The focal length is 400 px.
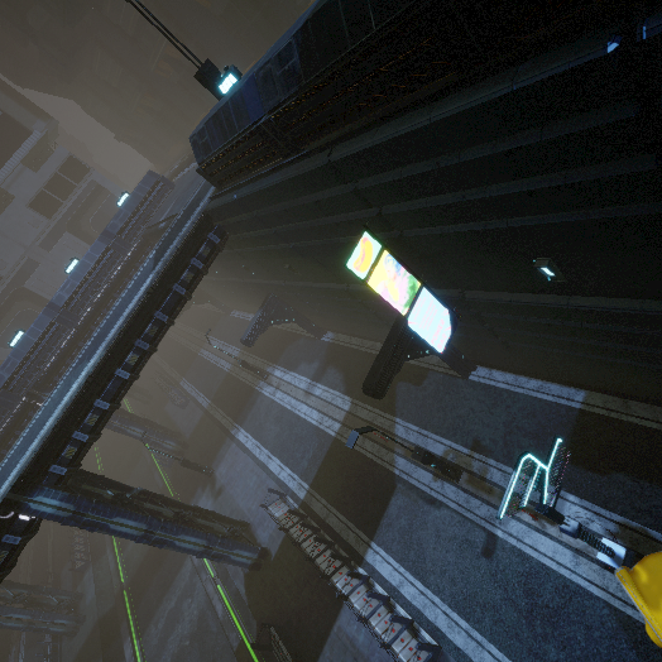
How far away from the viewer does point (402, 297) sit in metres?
11.7

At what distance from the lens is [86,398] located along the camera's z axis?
15.6 meters

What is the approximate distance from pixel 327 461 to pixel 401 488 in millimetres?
5010

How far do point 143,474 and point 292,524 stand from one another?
2589 centimetres

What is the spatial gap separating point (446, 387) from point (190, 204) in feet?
49.4

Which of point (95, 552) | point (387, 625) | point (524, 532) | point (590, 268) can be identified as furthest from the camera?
point (95, 552)

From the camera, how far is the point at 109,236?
2821 cm

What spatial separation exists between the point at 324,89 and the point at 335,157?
1410 mm

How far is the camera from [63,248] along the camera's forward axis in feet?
156

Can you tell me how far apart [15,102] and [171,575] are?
52.8 m

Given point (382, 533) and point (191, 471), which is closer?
point (382, 533)

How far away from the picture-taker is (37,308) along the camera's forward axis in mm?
47158

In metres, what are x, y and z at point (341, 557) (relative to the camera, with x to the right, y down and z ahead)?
(0.45, 9.25, 17.32)

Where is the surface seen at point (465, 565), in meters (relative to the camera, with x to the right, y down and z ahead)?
(4.62, 7.97, 14.41)

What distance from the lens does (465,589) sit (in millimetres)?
14062

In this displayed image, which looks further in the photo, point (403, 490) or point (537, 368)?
point (403, 490)

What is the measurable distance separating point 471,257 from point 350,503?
13.5 metres

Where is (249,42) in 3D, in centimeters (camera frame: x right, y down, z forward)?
(-568, -2021, 2693)

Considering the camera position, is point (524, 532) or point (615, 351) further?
point (524, 532)

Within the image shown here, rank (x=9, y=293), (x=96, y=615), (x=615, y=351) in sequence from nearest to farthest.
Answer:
1. (x=615, y=351)
2. (x=96, y=615)
3. (x=9, y=293)

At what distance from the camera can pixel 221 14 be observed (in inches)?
1018

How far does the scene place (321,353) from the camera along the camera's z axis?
27.0 meters

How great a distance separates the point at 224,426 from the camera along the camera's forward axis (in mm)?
31294
